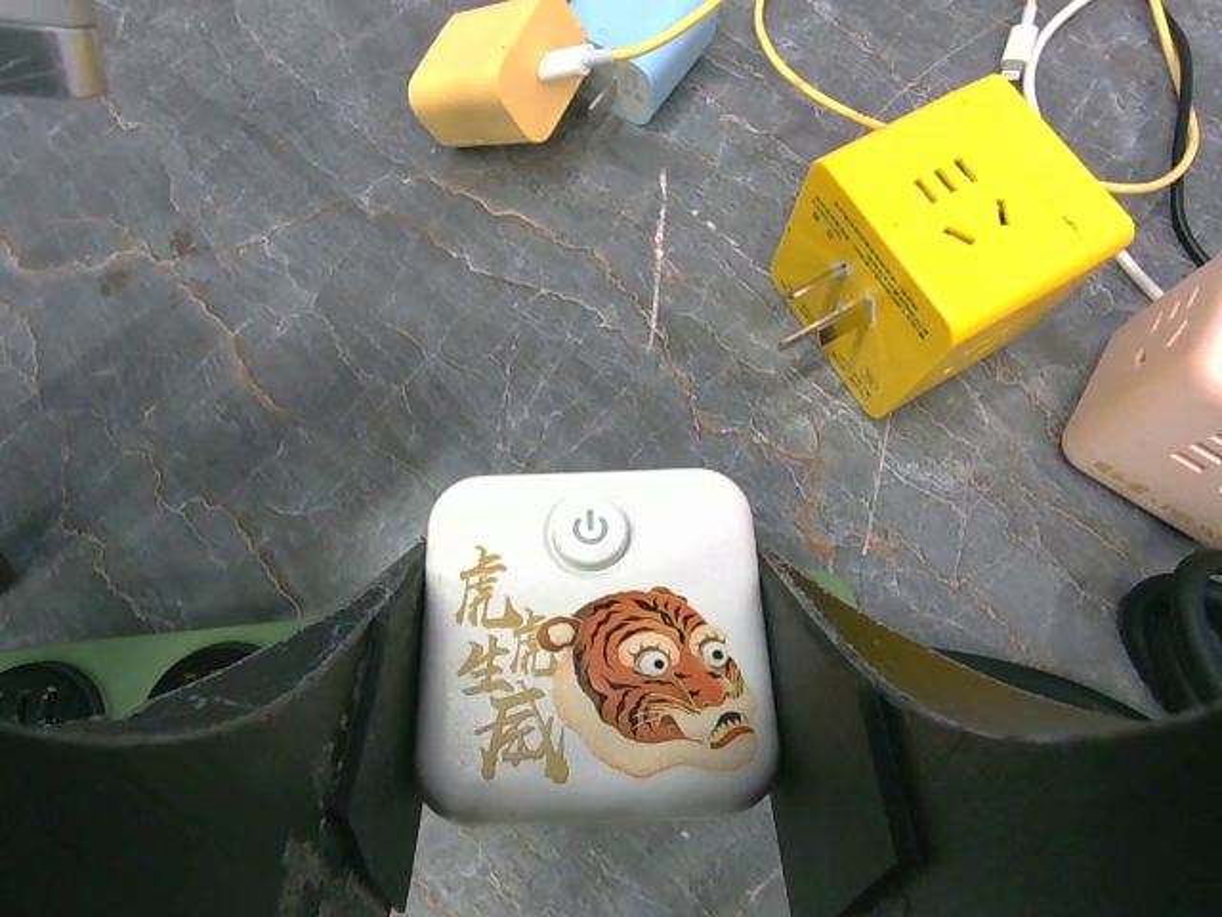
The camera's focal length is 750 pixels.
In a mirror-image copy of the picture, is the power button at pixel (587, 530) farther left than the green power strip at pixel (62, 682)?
Yes.

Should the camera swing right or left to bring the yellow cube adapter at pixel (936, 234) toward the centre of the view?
Right.

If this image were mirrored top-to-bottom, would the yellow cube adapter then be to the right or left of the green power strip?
Right.

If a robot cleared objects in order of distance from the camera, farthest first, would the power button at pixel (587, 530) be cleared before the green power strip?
No.

